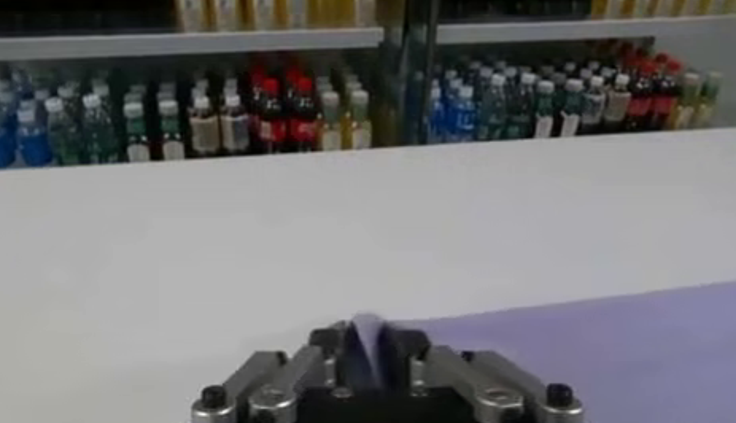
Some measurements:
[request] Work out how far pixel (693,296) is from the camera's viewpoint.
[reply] approximately 27.6 cm
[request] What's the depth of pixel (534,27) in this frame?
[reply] approximately 123.9 cm
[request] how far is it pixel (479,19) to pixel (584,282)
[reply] approximately 106.4 cm
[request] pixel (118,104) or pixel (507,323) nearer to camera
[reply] pixel (507,323)
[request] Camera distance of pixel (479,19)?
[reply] approximately 122.1 cm
